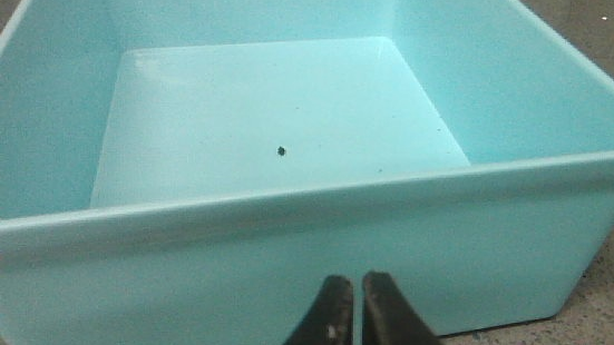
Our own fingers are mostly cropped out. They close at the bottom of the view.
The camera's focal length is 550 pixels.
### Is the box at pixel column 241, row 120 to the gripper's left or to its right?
Left

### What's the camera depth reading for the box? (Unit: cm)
35.6 cm

